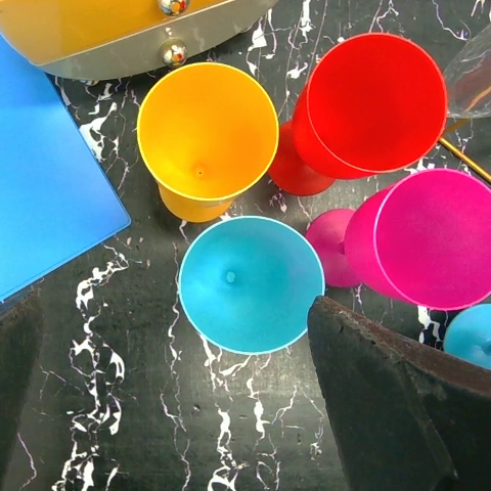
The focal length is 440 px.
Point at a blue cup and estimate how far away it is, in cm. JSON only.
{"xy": [251, 276], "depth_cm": 35.1}
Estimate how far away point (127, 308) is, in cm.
42.4
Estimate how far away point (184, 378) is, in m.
0.422
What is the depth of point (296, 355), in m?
0.421
